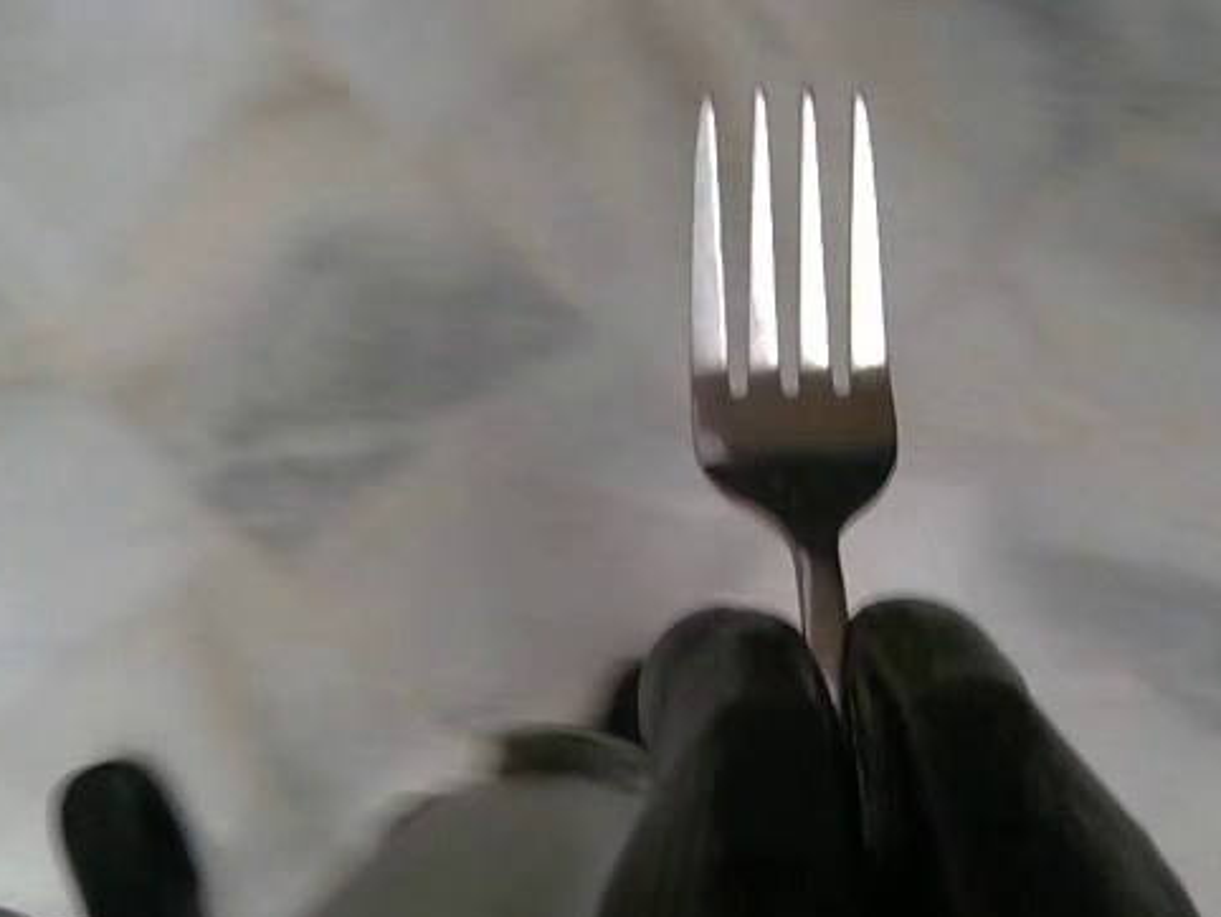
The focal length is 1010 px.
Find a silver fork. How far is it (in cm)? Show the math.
Location: (806, 444)
Endpoints: (692, 392), (890, 392)
Apparent span = 890 - 692 = 198 px
Actual span ≈ 2.3 cm
Depth = focal length · actual span / apparent span = 1010 · 2.3 / 198 = 11.7 cm
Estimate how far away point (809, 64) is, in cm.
62.5
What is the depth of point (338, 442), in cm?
64.0
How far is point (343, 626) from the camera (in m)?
0.64
